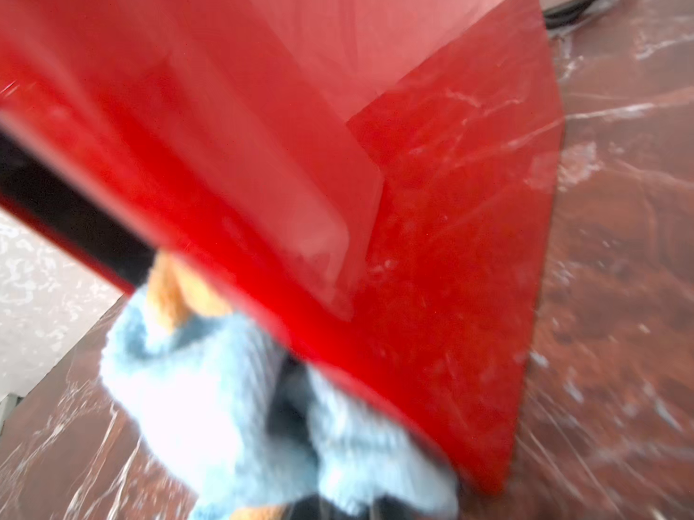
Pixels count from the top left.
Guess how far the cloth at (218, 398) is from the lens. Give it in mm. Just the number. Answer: 59
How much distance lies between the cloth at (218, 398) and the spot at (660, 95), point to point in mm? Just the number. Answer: 219
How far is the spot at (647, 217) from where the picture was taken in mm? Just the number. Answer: 121
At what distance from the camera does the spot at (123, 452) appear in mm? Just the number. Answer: 196
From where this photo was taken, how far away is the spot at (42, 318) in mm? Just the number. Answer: 376
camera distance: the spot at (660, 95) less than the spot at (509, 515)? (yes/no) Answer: no
